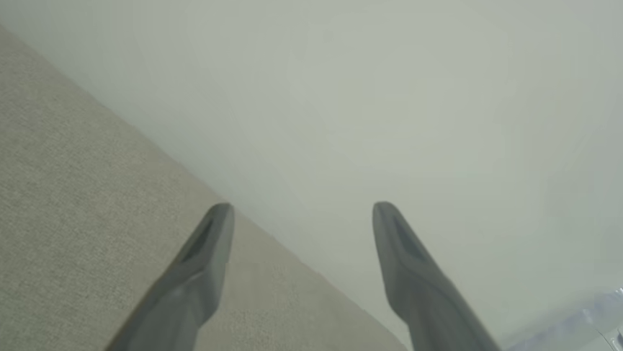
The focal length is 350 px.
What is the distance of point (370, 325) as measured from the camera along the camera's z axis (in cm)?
60.4

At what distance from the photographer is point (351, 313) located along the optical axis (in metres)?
0.567

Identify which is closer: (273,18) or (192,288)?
(192,288)

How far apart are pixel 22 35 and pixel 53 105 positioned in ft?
0.895

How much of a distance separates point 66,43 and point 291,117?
13.88 inches

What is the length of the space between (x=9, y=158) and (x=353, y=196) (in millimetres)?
575

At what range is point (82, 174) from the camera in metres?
0.296

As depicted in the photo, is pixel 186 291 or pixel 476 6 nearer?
pixel 186 291

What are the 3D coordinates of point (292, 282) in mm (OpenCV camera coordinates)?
(-26, 146, 476)

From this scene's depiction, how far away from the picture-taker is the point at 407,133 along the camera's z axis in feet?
2.240

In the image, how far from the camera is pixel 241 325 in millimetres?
329

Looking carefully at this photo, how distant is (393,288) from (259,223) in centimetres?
65.6

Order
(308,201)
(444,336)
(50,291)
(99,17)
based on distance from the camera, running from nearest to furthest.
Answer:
(444,336), (50,291), (99,17), (308,201)

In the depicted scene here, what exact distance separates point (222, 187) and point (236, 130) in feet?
0.387

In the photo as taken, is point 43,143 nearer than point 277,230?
Yes

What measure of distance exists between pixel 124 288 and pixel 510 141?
2.464ft

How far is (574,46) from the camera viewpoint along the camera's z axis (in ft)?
2.143

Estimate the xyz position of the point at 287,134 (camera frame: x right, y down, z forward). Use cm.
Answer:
(-4.5, -7.4, 63.9)

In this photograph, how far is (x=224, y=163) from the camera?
0.646 m

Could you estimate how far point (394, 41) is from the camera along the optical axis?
0.595m

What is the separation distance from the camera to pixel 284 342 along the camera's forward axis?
366mm

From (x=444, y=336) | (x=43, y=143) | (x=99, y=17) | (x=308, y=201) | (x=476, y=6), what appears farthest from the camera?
(x=308, y=201)

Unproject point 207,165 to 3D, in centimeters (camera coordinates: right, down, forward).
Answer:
(-19.0, -1.8, 64.2)
